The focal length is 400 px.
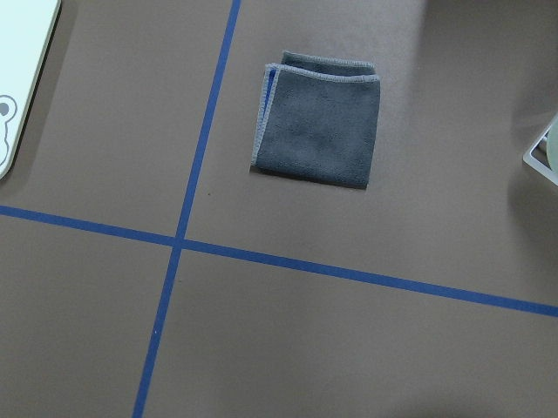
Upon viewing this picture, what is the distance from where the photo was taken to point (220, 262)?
1.371ft

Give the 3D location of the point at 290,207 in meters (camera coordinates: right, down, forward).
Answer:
(0.011, 0.000, 0.423)

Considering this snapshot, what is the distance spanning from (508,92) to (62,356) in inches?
21.35

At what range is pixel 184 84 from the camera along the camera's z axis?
45.6cm

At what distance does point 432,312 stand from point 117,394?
1.060ft

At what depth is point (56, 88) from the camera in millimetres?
466

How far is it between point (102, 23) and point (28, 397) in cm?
41.9

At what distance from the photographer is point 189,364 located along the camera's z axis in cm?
40.1

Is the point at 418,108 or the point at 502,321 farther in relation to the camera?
the point at 418,108

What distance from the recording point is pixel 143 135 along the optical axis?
1.470ft

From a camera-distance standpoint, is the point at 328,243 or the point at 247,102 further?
the point at 247,102

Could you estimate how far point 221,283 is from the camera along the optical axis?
1.358 ft

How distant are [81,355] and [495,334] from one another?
411 millimetres

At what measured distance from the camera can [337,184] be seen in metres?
0.424

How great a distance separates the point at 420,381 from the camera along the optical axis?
15.17 inches

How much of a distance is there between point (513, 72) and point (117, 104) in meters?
0.437

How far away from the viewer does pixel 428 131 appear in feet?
1.405

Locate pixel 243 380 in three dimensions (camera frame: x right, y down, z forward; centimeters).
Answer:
(-3.6, 17.0, 39.5)

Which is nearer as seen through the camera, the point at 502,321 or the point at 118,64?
the point at 502,321

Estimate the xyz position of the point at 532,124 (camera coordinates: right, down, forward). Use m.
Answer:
(0.265, -0.087, 0.422)

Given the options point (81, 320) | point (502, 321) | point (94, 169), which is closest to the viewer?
point (502, 321)

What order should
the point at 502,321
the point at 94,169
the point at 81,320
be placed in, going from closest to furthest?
the point at 502,321
the point at 81,320
the point at 94,169

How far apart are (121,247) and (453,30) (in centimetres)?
43.3
